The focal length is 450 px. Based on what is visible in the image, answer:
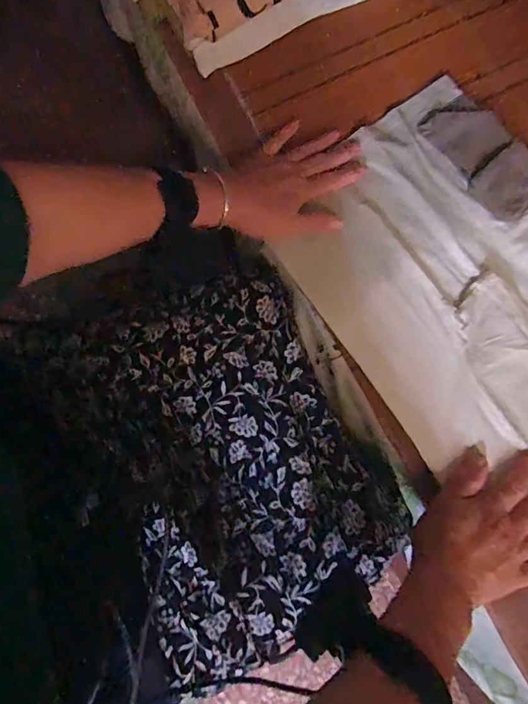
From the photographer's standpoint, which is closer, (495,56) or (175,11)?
(175,11)

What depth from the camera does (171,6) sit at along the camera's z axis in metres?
0.460

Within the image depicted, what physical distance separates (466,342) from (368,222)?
156mm

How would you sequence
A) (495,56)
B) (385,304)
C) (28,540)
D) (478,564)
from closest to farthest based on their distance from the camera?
(28,540) < (478,564) < (385,304) < (495,56)

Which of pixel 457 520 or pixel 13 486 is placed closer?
pixel 13 486

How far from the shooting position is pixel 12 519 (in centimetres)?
38.1

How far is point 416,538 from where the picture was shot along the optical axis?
17.50 inches

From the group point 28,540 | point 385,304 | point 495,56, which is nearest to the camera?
point 28,540

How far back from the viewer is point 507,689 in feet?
1.656

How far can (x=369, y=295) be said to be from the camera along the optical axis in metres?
0.483

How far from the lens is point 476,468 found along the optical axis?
468mm

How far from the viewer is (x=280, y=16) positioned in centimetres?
48.2

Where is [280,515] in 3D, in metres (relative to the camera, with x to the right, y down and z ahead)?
(0.012, 0.148, 0.444)

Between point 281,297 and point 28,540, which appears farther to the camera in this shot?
point 281,297

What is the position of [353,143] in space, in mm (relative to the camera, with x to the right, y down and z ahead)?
(100, -238, 504)

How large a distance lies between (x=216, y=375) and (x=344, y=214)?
22.1 centimetres

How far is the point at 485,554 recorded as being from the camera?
17.30 inches

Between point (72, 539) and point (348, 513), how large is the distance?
0.812 feet

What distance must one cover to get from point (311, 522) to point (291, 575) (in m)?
0.048

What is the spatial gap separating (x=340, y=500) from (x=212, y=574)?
0.133 m

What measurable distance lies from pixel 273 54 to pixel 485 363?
413 millimetres

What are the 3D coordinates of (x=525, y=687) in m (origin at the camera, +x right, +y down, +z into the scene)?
(0.236, 0.304, 0.488)

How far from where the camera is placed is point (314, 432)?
0.456 m
